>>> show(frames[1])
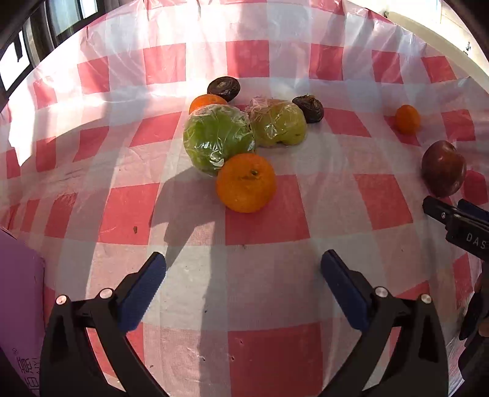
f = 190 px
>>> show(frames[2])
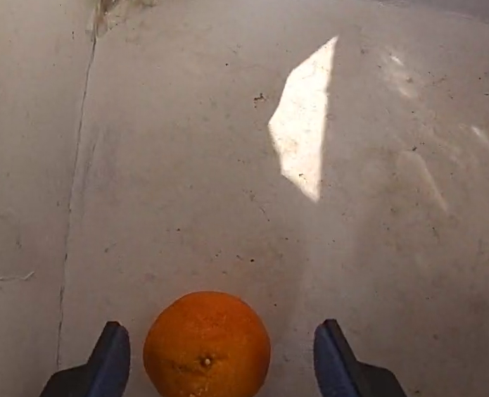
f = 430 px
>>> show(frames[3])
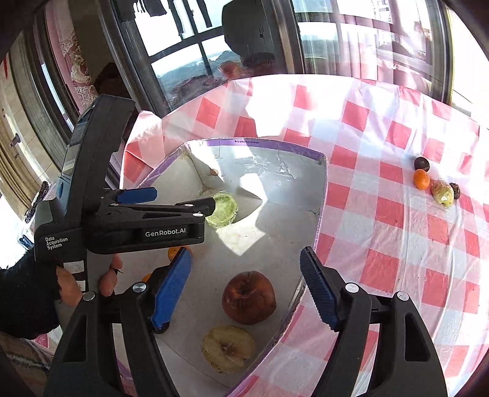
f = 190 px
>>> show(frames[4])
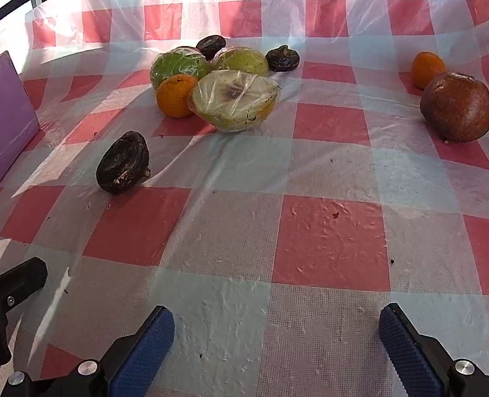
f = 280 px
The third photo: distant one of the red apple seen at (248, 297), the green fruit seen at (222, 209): the green fruit
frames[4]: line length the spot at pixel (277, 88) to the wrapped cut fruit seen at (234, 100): 3.3 cm
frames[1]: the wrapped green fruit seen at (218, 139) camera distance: 12.3 cm
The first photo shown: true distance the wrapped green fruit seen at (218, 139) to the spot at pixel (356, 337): 16.6 cm
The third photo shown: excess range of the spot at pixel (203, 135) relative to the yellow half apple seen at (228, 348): 19.9 cm
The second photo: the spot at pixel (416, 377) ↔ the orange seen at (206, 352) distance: 8.4 cm
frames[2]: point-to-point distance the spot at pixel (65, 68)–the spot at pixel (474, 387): 19.8 cm
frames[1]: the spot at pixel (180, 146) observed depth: 17.1 cm
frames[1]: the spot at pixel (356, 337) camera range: 8.3 cm
